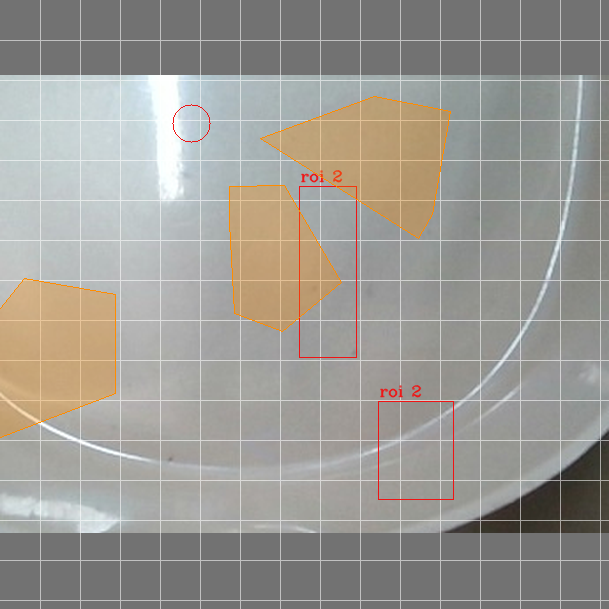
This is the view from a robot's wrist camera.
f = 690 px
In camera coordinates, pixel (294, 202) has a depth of 20.4 cm.
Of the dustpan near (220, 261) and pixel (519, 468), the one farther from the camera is the dustpan near (220, 261).
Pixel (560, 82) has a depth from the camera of 21.0 cm.
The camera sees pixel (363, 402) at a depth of 19.6 cm.
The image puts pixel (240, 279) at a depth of 20.1 cm.
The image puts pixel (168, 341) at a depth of 19.8 cm.
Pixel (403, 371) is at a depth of 19.8 cm.
